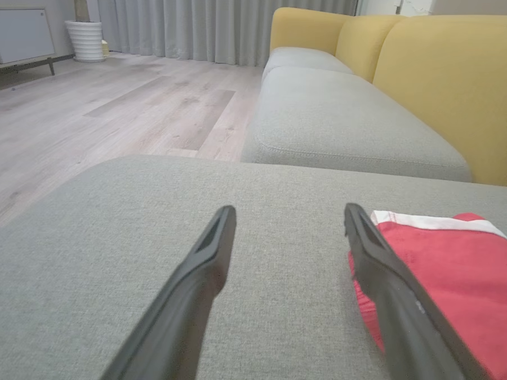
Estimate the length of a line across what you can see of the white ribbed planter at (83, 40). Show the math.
Actual size ≈ 28.2 cm
Edges: (71, 42), (101, 39)
Apparent size = √((101 − 71)² + (42 − 39)²) = 30 px
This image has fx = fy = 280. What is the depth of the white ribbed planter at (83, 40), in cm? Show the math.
Distance = focal length × actual size / apparent size = 280 × 28.2 / 30 = 263.2 cm
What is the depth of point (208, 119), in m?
1.682
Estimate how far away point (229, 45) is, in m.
3.408
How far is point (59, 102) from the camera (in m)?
1.653
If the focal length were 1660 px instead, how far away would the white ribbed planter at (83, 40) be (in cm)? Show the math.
Distance = focal length × actual size / apparent size = 1660 × 28.2 / 30 = 1560.4 cm
